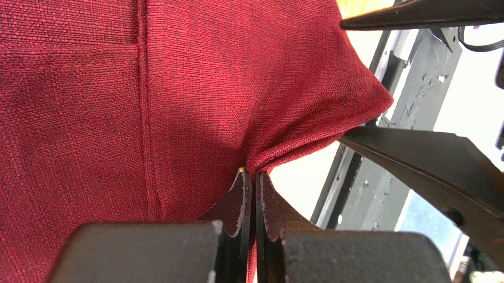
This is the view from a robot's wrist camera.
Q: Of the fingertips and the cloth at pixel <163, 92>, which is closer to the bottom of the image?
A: the fingertips
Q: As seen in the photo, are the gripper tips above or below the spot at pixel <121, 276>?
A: above
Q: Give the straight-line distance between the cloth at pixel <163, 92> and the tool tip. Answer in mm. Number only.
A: 68
